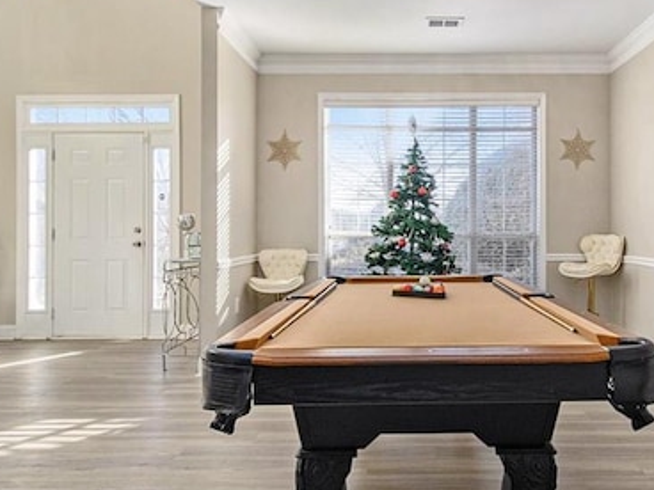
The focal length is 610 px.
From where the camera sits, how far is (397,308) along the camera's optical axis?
226 centimetres

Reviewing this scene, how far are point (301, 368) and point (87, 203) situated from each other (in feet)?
17.9

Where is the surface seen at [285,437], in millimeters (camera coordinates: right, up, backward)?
(-205, -1001, -3221)

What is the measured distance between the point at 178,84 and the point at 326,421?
16.9ft

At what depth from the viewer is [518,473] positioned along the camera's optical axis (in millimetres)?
1756

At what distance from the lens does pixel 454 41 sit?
5235mm

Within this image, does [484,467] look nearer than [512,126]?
Yes

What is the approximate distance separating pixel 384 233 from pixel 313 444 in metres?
3.74

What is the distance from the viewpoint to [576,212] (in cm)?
561

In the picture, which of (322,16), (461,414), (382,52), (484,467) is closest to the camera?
(461,414)

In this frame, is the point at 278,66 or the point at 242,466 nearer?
the point at 242,466

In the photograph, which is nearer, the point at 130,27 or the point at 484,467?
the point at 484,467

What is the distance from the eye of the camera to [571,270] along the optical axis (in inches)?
198

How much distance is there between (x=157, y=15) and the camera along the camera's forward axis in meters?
6.26

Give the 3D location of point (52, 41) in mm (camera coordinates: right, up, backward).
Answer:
(-2661, 1999, -6393)

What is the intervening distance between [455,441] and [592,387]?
1763mm

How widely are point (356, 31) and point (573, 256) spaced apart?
2.86 m

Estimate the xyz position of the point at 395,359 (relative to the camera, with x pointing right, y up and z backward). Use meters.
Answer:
(0.16, -0.27, -1.42)

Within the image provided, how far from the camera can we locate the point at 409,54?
18.7 ft

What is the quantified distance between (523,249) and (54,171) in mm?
4675

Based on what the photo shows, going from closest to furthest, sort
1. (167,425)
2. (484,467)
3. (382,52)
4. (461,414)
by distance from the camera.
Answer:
(461,414) < (484,467) < (167,425) < (382,52)

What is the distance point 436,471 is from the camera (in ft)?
8.75

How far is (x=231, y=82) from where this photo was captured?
16.9 feet
